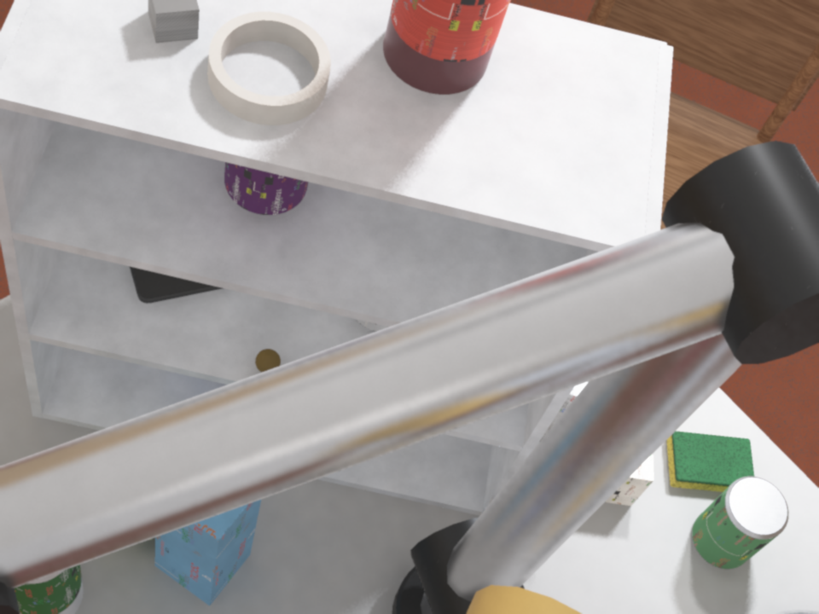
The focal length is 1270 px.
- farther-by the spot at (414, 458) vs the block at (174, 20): 19 inches
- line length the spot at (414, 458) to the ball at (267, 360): 11 inches
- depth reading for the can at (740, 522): 55 inches
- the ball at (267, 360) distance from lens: 50 inches
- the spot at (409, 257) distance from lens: 46 inches
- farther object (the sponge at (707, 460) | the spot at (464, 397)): the sponge at (707, 460)
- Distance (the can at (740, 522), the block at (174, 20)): 32 inches
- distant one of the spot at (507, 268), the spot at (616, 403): the spot at (507, 268)
